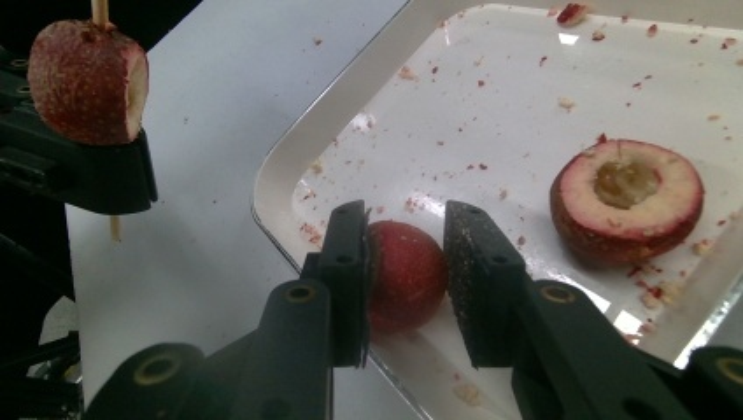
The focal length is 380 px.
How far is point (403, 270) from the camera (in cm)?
8.6
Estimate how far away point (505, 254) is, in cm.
7.1
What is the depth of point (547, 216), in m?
0.111
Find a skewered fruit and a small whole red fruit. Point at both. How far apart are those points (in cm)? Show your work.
Skewered fruit: pixel (90, 79), depth ≈ 8.3 cm
Small whole red fruit: pixel (403, 273), depth ≈ 8.6 cm
Offset across the image ≈ 8.1 cm
Depth offset = 8.6 - 8.3 = 0.3 cm
Straight-line distance = √(offset across the image² + depth offset²) = √(8.1² + 0.3²) = 8.1 cm
